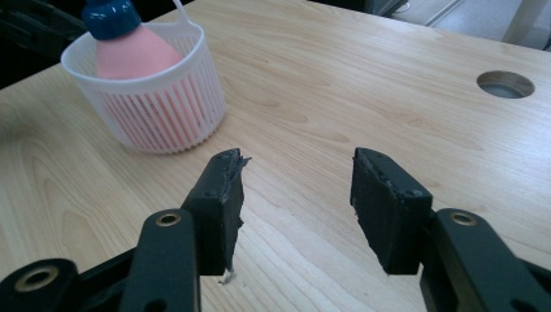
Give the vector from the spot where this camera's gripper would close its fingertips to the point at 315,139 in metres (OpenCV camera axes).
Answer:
(0.030, -0.024, 0.158)

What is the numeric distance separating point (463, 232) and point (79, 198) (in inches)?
11.65

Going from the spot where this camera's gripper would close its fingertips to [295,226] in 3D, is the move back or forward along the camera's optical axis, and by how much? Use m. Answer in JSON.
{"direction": "forward", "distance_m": 0.100}

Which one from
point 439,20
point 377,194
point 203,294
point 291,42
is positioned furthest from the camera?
point 439,20

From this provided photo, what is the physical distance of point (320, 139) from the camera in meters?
0.27

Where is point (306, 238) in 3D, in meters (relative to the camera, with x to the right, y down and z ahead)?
(0.023, 0.060, 0.205)

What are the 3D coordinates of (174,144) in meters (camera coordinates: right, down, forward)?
(-0.096, -0.011, 0.271)

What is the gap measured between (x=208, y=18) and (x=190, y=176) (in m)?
0.36

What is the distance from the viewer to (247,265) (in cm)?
19.7

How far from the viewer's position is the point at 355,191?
0.10 metres

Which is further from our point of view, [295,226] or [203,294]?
[295,226]

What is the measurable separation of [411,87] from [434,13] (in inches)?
73.75

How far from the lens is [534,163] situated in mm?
223

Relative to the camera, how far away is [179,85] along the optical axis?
23.6 cm

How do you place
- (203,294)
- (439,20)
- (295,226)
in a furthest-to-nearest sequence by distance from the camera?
(439,20) → (295,226) → (203,294)

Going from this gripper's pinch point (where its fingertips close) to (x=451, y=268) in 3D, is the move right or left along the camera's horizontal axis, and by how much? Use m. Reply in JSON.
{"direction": "right", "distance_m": 0.028}

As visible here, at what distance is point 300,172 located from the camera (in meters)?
0.25

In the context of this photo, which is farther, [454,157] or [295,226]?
[454,157]

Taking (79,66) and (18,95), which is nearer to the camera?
(79,66)

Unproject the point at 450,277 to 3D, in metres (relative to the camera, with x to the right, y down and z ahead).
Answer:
(0.037, 0.025, 0.059)

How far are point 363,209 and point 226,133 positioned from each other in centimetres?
21.6

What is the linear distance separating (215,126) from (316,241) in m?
0.15

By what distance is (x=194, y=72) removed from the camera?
247mm

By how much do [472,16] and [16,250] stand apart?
7.255ft

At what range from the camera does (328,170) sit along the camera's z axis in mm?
243

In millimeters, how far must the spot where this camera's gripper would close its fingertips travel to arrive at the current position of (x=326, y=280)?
106

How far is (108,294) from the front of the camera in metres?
0.06
